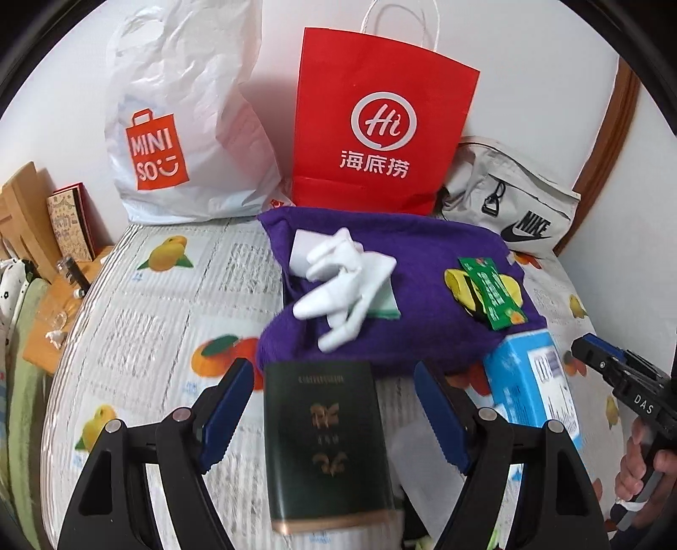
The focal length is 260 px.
From the green sachet at (495, 292) to the purple towel at (423, 271) it is 10.3 cm.
The blue box at (529, 389) appears at a camera distance of 18.6 cm.
Between the white Miniso plastic bag at (177, 127) and the yellow-and-black sock at (455, 283), the greater distance from the camera belongs to the yellow-and-black sock.
Looking through the camera, the purple towel at (423, 271) is about 33.3 cm away.
The camera is separated from the grey Nike pouch at (508, 203) by 35.1 cm.
For point (201, 266) versus the dark green box at (326, 444), the deeper object is point (201, 266).
The depth of point (399, 265) is 33.4 cm.
